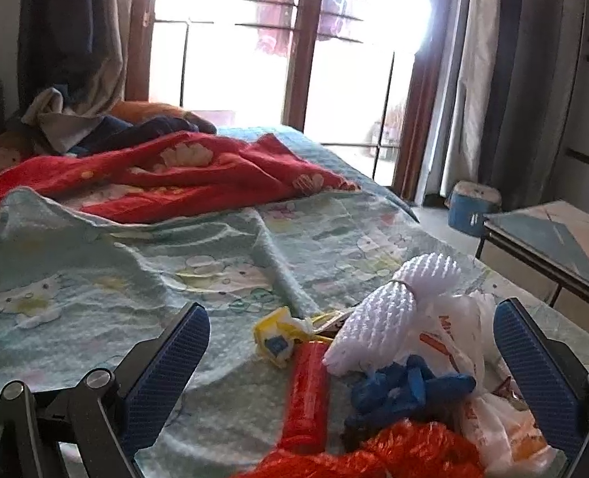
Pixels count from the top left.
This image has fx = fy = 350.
sensor-to-point (300, 112) distance: 5.7 feet.
true distance point (540, 11) to the bed at pixel (81, 260): 9.0 feet.
estimated depth of the small yellow wrapper: 0.9 feet.
closer to viewer the red tube vs point (388, 120): The red tube.
